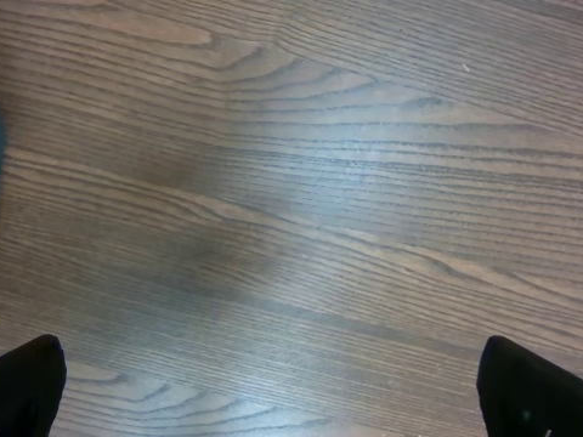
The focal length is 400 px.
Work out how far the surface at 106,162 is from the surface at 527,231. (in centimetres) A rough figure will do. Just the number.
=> 35
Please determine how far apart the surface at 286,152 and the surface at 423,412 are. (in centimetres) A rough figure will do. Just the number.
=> 26
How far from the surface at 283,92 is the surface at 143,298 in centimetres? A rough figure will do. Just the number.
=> 20
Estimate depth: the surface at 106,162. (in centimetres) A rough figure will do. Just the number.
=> 30
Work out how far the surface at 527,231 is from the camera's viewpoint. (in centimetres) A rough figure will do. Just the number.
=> 34
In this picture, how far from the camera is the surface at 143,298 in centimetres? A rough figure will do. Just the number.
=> 32
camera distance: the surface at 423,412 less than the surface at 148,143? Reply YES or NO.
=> NO
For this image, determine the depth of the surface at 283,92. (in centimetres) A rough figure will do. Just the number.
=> 31
